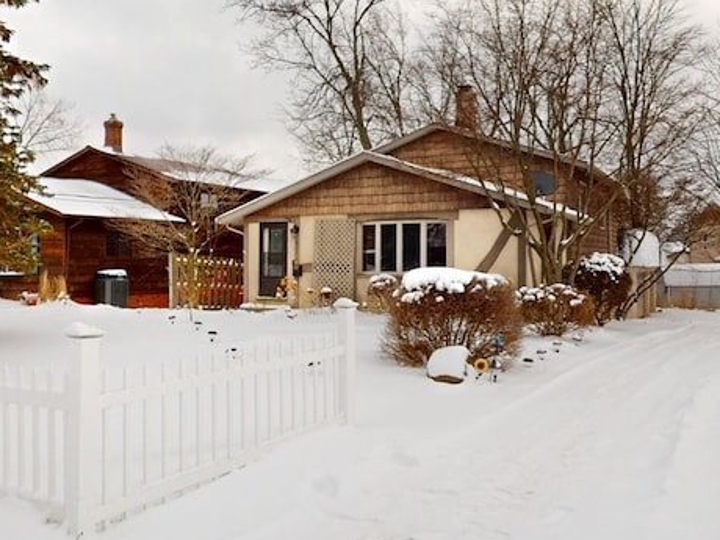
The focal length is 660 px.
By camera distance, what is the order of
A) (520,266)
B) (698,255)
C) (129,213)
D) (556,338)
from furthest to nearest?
1. (698,255)
2. (129,213)
3. (520,266)
4. (556,338)

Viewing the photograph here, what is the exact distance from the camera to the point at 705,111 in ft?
59.0

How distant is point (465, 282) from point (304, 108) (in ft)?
72.2

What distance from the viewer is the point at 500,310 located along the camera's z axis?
9.13 metres

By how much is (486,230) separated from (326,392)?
11.2m

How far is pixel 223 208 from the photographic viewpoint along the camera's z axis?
27.5m

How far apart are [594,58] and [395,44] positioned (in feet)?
46.7

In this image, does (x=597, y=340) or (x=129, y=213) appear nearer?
(x=597, y=340)

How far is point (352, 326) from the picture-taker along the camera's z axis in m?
6.33

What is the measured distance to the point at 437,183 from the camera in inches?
679

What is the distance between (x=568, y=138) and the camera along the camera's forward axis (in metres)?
16.0

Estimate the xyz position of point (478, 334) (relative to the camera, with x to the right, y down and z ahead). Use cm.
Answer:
(165, 89, 918)

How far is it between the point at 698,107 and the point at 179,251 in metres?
18.3

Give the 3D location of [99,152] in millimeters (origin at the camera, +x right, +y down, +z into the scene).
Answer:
(-11501, -5208, 29929)

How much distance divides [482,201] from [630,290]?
5.72 m

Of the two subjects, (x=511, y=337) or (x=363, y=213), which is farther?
(x=363, y=213)

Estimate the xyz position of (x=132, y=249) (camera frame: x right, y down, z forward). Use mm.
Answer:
(-8549, -778, 25518)

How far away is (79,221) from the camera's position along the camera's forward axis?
2397 cm

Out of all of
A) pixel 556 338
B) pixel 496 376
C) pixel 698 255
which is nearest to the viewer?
pixel 496 376

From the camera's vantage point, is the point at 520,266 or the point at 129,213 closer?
the point at 520,266

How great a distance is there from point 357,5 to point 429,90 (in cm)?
1223

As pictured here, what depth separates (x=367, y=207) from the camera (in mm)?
17942

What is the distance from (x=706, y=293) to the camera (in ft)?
134
